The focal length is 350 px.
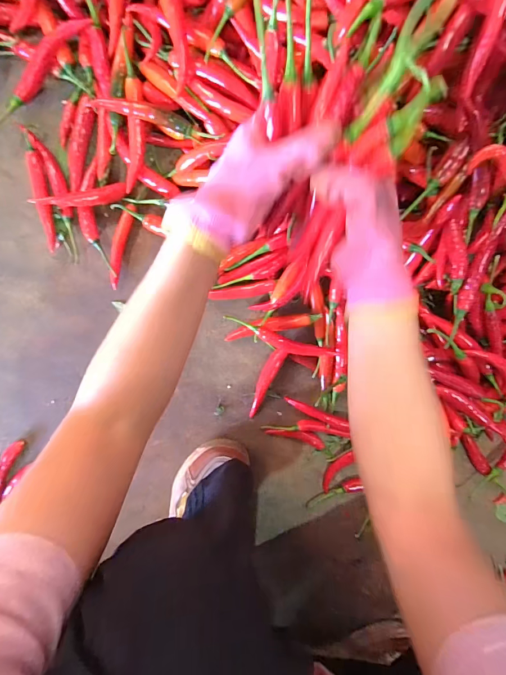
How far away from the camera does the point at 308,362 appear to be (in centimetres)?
49.9

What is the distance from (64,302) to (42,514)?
1.146 ft

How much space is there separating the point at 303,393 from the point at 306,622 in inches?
14.41

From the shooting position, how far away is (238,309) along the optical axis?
0.497 m

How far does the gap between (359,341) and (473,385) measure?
0.272m

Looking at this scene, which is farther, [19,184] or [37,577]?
[19,184]

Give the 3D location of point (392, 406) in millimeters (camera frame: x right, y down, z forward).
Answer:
(114, 56, 288)

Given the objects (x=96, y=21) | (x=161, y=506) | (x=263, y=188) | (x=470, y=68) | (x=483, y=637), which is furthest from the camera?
(x=161, y=506)

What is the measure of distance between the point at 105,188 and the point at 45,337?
0.221m

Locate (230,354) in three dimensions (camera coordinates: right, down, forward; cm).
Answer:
(-3.2, 2.4, 50.8)

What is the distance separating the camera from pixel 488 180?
37.4 centimetres

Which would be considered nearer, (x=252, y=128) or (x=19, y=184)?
(x=252, y=128)

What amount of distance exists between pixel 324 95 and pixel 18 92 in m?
0.386

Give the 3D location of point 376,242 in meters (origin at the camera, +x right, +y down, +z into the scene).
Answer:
(0.096, -0.074, 0.273)

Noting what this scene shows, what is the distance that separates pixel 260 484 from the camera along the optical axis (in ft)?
1.753

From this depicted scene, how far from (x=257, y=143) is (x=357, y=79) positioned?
0.091 m

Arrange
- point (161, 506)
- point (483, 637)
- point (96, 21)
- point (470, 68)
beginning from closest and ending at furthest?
point (483, 637) → point (470, 68) → point (96, 21) → point (161, 506)

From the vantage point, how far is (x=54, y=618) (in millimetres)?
167

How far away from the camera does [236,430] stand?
0.519m

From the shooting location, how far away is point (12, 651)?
14.7cm

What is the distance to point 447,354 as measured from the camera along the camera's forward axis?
1.583 ft

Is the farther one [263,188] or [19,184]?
[19,184]

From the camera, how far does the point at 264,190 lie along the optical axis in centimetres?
26.7
